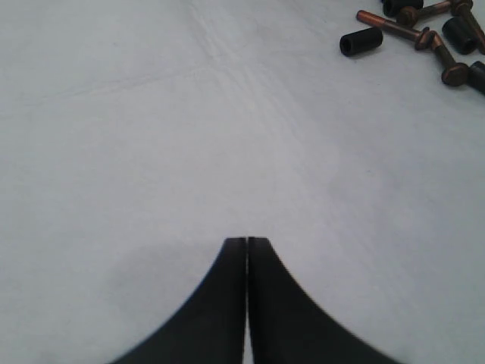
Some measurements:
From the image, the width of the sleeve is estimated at 1.9 centimetres.
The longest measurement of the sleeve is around 3.9 centimetres.
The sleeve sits 33.0 centimetres from the camera.
